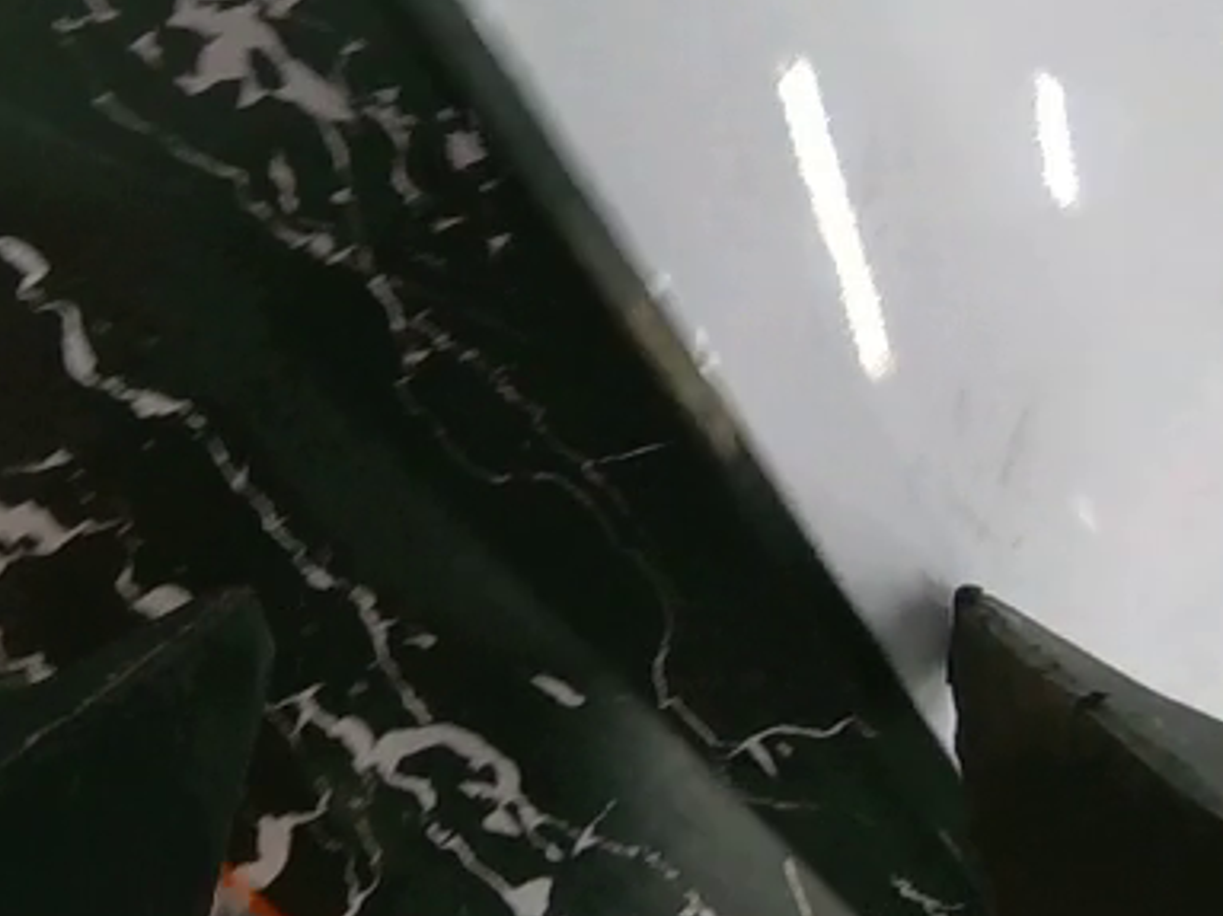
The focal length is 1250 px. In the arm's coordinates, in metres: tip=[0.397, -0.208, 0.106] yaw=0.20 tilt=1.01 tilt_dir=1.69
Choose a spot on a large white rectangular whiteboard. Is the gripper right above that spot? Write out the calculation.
Large white rectangular whiteboard: pixel (1093, 87)
Going straight down, the gripper lands at: (534, 629)
Offset right in the image: about 0.053 m
Offset up in the image: about 0.062 m
Image right, in the arm's axes = (cos(yaw), sin(yaw)) = (cos(0.20), sin(0.20)) = (0.980, 0.199)
Image up, in the arm's axes = (-sin(yaw), cos(yaw)) = (-0.199, 0.980)
Move = offset right * image right + offset up * image up = 0.053 * (0.980, 0.199) + 0.062 * (-0.199, 0.980) = (0.040, 0.071) m
Goal = tip + move = (0.397, -0.208) + (0.040, 0.071) = (0.437, -0.137) m
Length of the move = sqrt(0.040^2 + 0.071^2) = 0.081 m
Lined up (within 0.02 m)? 0.081 >= 0.02, so no
